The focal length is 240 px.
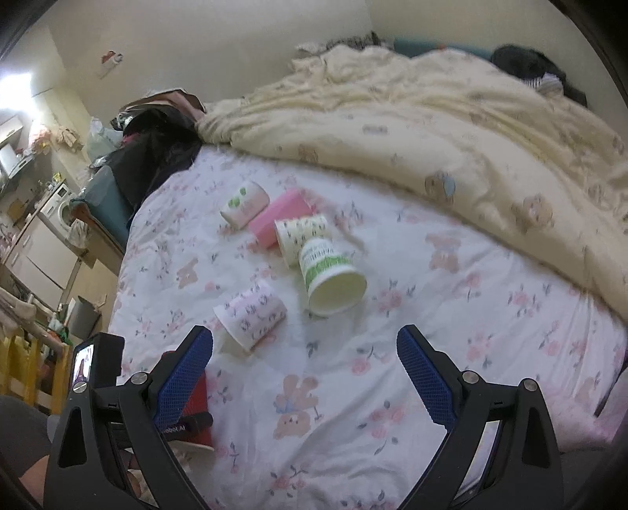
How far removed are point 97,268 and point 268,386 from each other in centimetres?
214.0

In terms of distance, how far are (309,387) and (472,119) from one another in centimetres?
56.3

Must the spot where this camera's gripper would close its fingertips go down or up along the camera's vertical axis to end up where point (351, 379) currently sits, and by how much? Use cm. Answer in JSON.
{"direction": "down", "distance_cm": 8.9}

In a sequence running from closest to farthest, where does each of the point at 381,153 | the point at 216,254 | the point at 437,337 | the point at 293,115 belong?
the point at 437,337
the point at 381,153
the point at 216,254
the point at 293,115

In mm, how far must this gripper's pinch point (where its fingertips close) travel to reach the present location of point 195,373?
64

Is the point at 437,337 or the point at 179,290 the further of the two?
the point at 179,290

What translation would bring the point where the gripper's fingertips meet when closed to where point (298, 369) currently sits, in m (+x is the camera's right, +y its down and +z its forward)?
(-0.008, 0.087, 0.128)

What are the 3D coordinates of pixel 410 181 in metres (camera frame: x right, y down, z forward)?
(0.164, -0.123, 0.335)

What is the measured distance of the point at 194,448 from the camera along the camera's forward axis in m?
0.204

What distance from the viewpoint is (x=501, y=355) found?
0.174 meters

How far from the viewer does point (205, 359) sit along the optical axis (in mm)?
106

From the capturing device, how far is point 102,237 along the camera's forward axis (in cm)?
50.4

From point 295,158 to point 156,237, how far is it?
0.382 meters

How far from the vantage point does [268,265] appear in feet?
1.217

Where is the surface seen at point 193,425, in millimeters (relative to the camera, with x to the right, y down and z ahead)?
(-96, 143, 158)

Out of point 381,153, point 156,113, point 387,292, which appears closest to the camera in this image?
point 387,292

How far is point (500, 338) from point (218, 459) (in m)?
0.343

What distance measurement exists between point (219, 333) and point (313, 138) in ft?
1.319

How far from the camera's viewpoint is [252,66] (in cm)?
112.6

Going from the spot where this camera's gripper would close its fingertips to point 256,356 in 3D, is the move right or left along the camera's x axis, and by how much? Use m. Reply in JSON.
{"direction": "left", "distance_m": 0.061}

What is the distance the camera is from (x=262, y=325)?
0.265 metres

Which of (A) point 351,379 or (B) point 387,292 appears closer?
(A) point 351,379

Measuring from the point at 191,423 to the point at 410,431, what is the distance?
202 mm

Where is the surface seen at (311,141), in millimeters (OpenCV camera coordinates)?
(16, -244, 452)

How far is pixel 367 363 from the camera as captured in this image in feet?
0.789

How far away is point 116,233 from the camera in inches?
20.38

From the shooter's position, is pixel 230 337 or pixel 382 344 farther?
pixel 230 337
